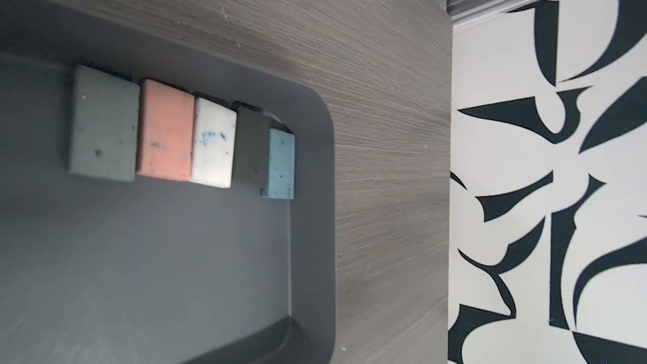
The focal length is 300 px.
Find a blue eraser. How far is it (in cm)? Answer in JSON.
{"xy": [282, 140], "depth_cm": 21.0}
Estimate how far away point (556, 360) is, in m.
0.474
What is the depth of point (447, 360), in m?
0.533
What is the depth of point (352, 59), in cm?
29.1
